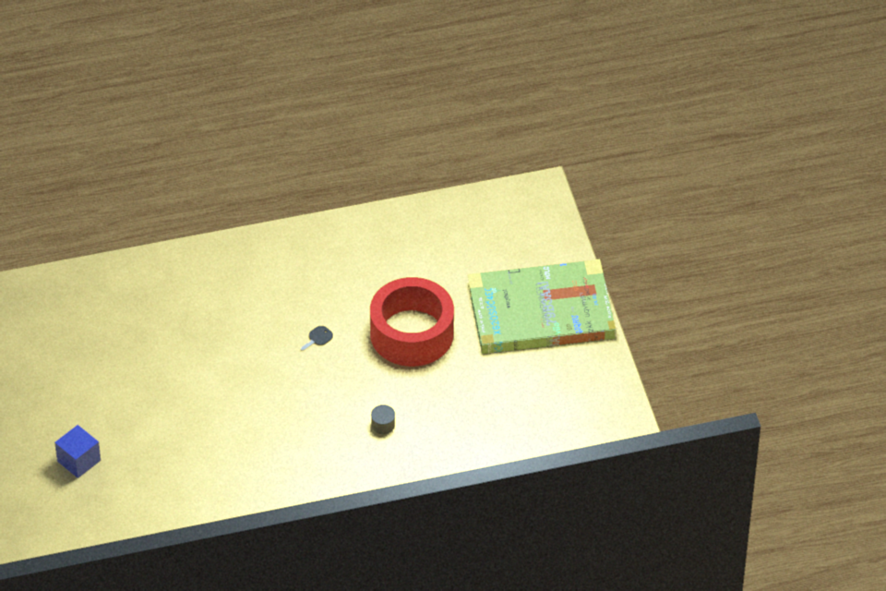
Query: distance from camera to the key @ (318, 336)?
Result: 4.62 m
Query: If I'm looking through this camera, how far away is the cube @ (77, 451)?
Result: 4.45 m
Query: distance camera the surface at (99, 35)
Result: 5.95 m
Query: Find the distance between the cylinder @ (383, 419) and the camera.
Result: 4.51 m
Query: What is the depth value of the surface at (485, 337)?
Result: 4.60 m
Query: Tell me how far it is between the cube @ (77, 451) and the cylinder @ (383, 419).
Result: 0.37 m
